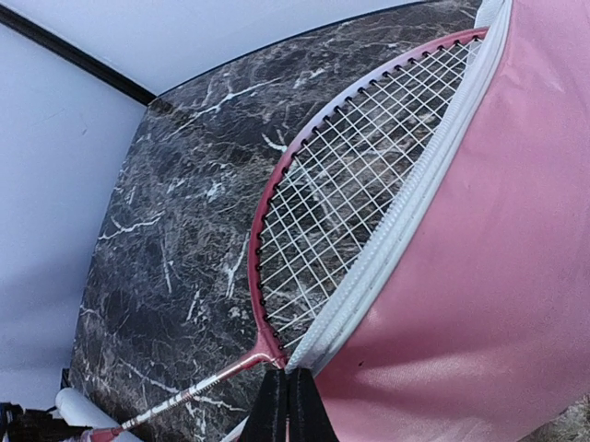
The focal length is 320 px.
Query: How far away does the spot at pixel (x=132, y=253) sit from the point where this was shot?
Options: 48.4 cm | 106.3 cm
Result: 48.4 cm
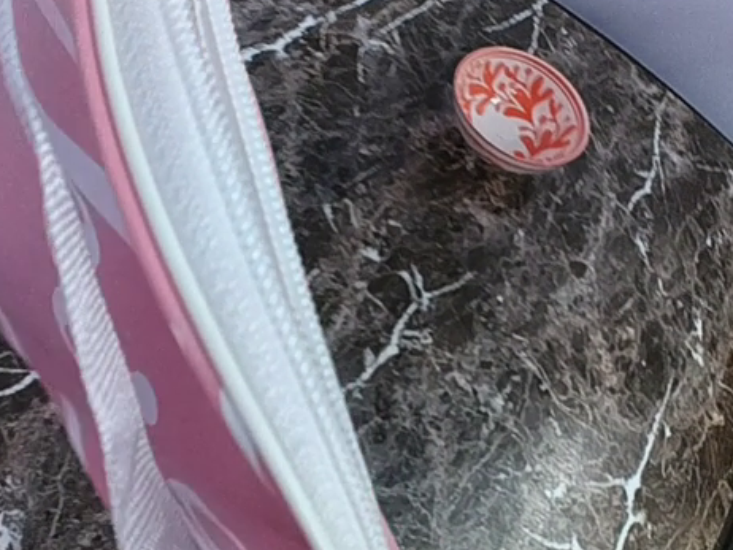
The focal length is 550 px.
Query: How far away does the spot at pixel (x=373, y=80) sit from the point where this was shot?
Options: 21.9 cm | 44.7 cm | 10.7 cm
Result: 44.7 cm
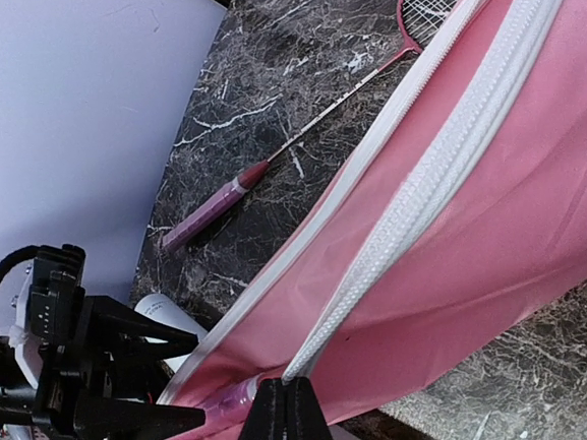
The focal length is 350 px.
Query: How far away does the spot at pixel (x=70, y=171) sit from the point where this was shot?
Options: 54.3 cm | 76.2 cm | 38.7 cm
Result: 54.3 cm
